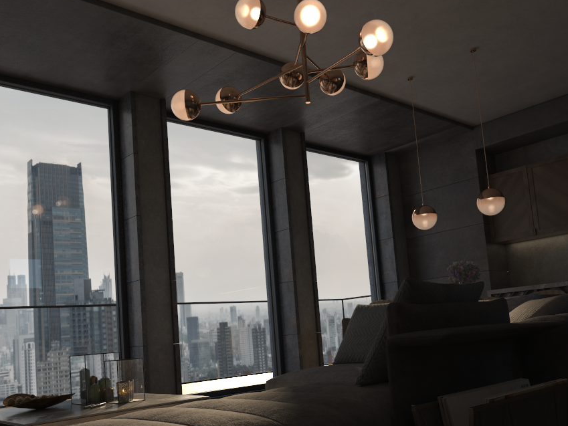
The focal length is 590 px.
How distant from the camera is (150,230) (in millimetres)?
5588

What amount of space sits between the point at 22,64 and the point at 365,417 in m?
4.46

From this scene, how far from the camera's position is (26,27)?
454cm

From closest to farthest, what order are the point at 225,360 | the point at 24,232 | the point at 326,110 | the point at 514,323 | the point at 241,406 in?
1. the point at 241,406
2. the point at 514,323
3. the point at 24,232
4. the point at 225,360
5. the point at 326,110

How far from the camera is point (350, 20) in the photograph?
16.0 ft

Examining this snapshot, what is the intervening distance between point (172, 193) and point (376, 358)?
4.24 metres

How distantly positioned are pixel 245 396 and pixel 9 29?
3.65m

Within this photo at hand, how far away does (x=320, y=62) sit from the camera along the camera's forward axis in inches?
219

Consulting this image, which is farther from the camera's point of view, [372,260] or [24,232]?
[372,260]

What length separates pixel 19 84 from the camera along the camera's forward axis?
5.30 metres

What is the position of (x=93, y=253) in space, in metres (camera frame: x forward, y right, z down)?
(5.45, -1.75, 0.37)

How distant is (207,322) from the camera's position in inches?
240

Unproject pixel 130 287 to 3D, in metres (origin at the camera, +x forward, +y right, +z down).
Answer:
(5.48, -1.43, 0.70)

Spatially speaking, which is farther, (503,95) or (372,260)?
(372,260)

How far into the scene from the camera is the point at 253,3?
12.0 feet

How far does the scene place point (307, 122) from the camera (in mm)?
6931

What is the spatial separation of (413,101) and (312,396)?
5.20 metres

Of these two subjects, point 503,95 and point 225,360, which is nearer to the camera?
point 225,360

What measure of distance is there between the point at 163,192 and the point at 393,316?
4.06 m

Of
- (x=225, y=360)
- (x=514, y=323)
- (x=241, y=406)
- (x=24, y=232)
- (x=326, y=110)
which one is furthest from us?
(x=326, y=110)

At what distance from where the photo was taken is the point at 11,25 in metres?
4.50

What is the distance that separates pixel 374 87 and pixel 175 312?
3042 millimetres

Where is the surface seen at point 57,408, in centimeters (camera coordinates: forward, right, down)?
(292, -115, 99)
